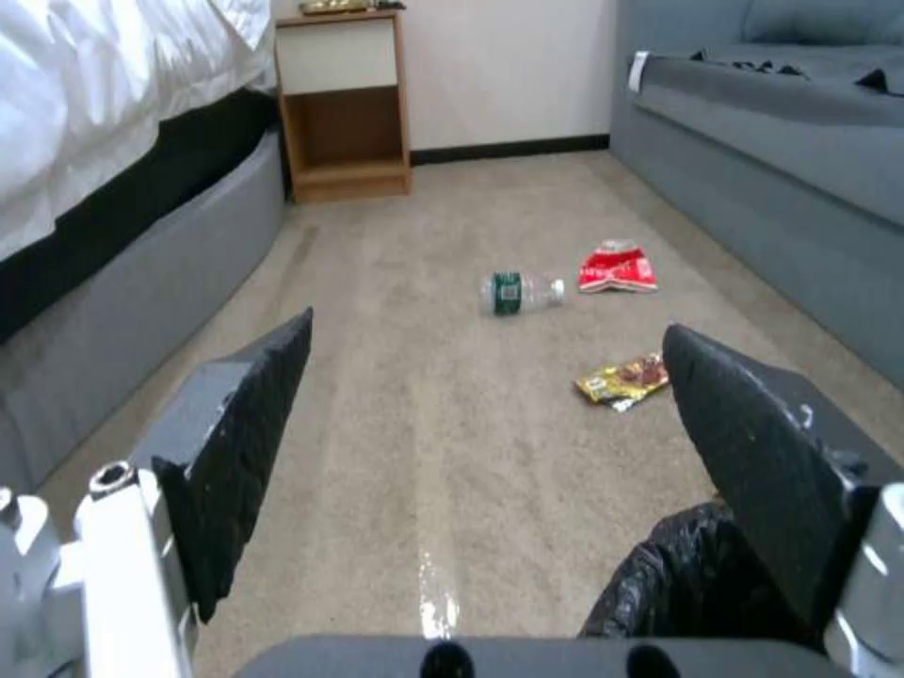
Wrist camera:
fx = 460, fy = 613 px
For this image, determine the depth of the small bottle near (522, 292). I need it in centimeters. around 95.1cm
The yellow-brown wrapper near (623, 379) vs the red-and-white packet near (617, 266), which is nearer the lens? the yellow-brown wrapper
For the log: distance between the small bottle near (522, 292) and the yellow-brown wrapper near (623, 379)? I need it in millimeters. around 263mm
